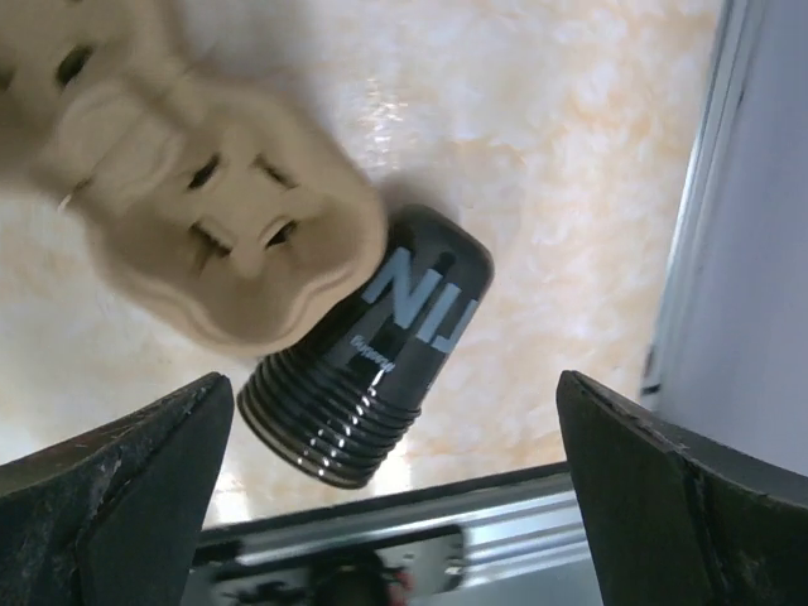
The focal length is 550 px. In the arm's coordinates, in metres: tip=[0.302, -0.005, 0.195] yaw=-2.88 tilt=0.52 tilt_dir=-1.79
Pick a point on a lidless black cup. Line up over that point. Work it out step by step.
Lidless black cup: pixel (331, 397)
Where the gripper would land: (336, 262)
Offset right in the image: about -0.005 m
Offset up in the image: about -0.066 m
Image right, in the arm's axes = (cos(yaw), sin(yaw)) = (cos(-2.88), sin(-2.88)) = (-0.966, -0.259)
Image up, in the arm's axes = (-sin(yaw), cos(yaw)) = (0.259, -0.966)
Move = offset right * image right + offset up * image up = -0.005 * (-0.966, -0.259) + (-0.066) * (0.259, -0.966) = (-0.012, 0.065) m
New position = tip + move = (0.302, -0.005) + (-0.012, 0.065) = (0.290, 0.060) m
Distance to move = sqrt((-0.012)^2 + 0.065^2) = 0.066 m
Lined up to begin with (within 0.02 m)? 0.066 >= 0.02, so no
